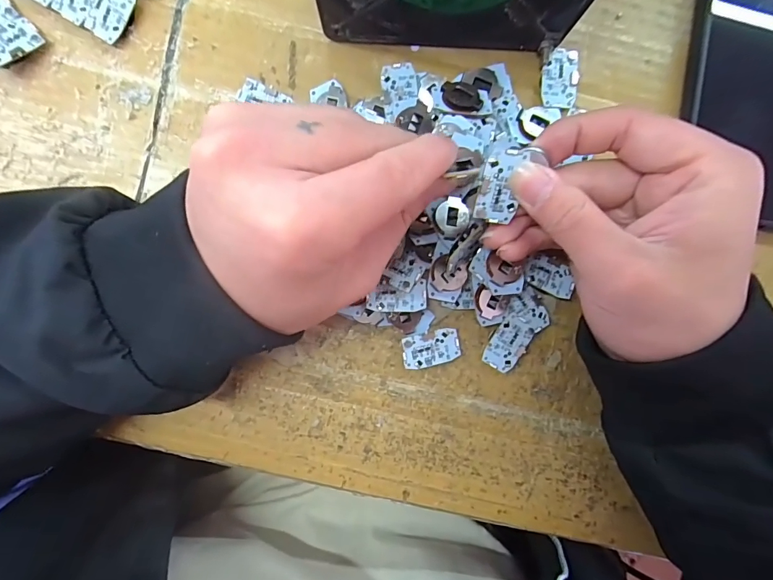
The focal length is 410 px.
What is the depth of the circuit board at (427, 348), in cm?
21.2
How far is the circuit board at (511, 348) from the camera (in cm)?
21.3
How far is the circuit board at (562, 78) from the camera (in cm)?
20.9
